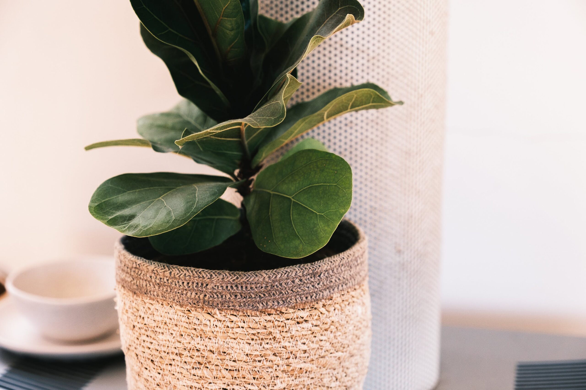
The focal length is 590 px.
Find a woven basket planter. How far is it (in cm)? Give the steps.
Position in the image: (246, 322)
Endpoints: (121, 328), (369, 319)
Size in pixels = sqrt((369 - 121)^2 + (328 - 319)^2) = 248 px
Real size: about 17.7 cm
Depth = focal length * real size / size in pixels = 590 * 17.7 / 248 = 42.1 cm
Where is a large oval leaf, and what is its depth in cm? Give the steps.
Position in the image: (323, 113)
Endpoints: (252, 159), (380, 88)
Size in pixels = sqrt((380 - 252)^2 + (159 - 88)^2) = 146 px
Real size: about 11.7 cm
Depth = focal length * real size / size in pixels = 590 * 11.7 / 146 = 47.3 cm
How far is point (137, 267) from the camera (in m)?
0.431
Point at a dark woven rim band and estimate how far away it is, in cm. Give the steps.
Position in the image: (247, 282)
Endpoints: (119, 286), (367, 273)
Size in pixels = sqrt((367 - 119)^2 + (286 - 273)^2) = 248 px
Real size: about 17.5 cm
Depth = focal length * real size / size in pixels = 590 * 17.5 / 248 = 41.6 cm
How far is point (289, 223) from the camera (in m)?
0.423
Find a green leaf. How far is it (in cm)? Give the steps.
Position in the image: (155, 200)
Endpoints: (90, 211), (234, 184)
Size in pixels = sqrt((234 - 90)^2 + (211 - 184)^2) = 147 px
Real size: about 10.5 cm
Depth = focal length * real size / size in pixels = 590 * 10.5 / 147 = 42.1 cm
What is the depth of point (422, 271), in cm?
59.6
